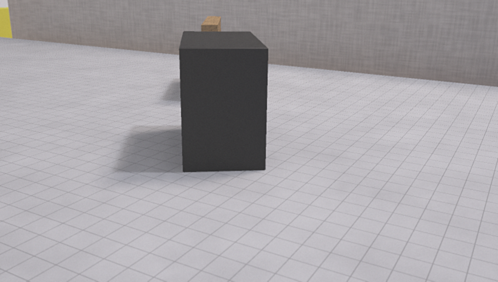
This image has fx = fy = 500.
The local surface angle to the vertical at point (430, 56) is 0 deg.
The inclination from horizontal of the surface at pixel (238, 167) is 88 deg.
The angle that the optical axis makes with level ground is 18 deg.
